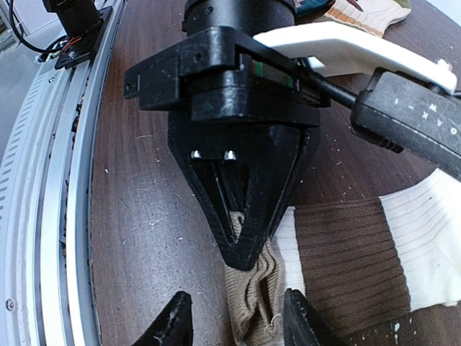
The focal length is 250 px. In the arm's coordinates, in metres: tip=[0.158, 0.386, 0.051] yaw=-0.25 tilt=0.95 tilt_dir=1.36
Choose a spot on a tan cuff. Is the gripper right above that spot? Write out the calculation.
Tan cuff: pixel (252, 299)
Spot straight below the gripper: (241, 303)
Offset right in the image ≈ 0.006 m
Offset up in the image ≈ 0.002 m
Image right, in the arm's axes = (cos(yaw), sin(yaw)) = (cos(-0.25), sin(-0.25)) = (0.969, -0.247)
Image up, in the arm's axes = (-sin(yaw), cos(yaw)) = (0.247, 0.969)
Move = offset right × image right + offset up × image up = 0.006 × (0.969, -0.247) + 0.002 × (0.247, 0.969) = (0.006, 0.000) m
New position = tip + move = (0.158, 0.386) + (0.006, 0.000) = (0.164, 0.386) m
Distance to move = √(0.006² + 0.000²) = 0.006 m
Lined up (within 0.02 m)? 0.006 < 0.02, so yes
